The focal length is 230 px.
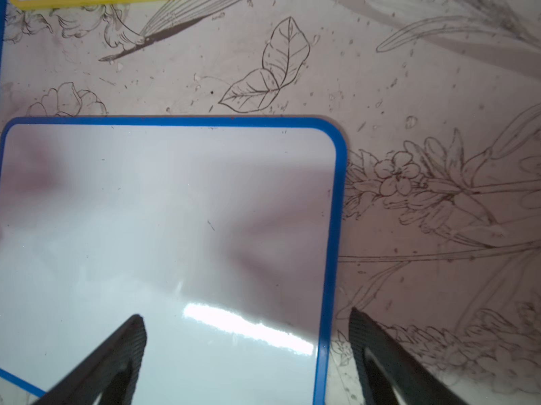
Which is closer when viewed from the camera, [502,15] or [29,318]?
[502,15]

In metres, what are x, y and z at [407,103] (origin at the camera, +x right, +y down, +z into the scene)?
(0.073, -0.050, 0.131)

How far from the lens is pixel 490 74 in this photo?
0.409 ft

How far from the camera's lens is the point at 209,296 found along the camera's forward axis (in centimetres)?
14.7

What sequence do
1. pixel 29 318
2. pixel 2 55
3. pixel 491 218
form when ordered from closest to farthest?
pixel 491 218
pixel 29 318
pixel 2 55

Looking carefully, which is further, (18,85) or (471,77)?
(18,85)

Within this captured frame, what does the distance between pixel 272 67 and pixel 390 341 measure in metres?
0.14

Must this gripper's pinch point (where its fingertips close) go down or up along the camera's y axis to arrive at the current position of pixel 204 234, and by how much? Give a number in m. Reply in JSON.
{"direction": "up", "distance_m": 0.029}

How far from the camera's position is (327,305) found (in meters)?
0.13

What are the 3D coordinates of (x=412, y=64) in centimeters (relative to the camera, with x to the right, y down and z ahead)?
(7.6, -7.0, 13.1)

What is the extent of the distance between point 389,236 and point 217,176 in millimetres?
106

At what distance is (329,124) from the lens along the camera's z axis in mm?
138

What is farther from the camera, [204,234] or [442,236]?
[204,234]

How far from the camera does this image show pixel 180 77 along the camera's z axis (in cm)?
15.8

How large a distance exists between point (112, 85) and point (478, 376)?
283mm

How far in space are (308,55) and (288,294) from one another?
136 mm

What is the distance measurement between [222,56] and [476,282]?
0.19 metres

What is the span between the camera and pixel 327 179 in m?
0.14

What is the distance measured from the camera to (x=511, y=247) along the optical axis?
120mm

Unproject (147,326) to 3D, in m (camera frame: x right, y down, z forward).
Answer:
(-0.087, 0.082, 0.155)

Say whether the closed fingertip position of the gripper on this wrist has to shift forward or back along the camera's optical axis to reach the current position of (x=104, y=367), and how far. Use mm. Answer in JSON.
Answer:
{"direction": "back", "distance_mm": 30}

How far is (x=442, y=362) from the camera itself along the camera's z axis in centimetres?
12.3

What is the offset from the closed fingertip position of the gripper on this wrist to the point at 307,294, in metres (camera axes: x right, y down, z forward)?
(0.030, 0.000, 0.040)

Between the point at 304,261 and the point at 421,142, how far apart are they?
0.09 m

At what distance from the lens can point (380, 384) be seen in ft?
0.28

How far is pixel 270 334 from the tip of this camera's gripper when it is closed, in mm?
51

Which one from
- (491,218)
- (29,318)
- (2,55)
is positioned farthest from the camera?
(2,55)
